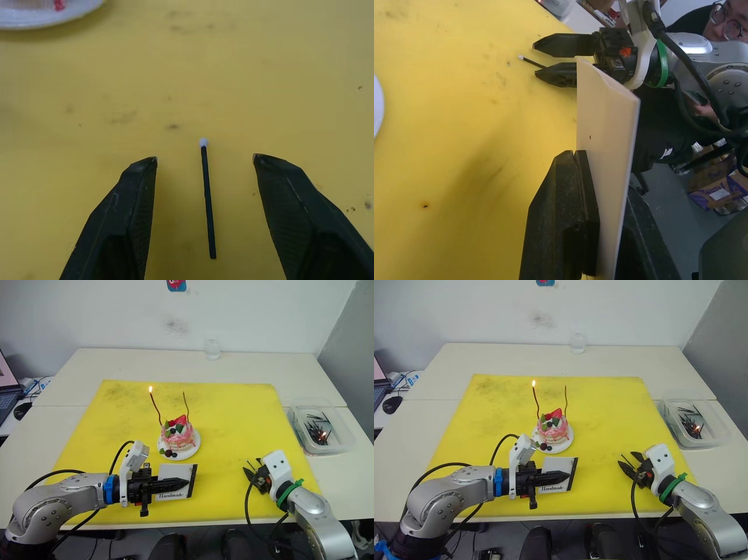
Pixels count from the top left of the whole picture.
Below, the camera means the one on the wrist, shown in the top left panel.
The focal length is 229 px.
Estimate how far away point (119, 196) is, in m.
0.071
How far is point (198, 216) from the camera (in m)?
0.100
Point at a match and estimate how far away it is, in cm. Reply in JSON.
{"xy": [208, 198], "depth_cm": 10.4}
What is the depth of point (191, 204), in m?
0.103
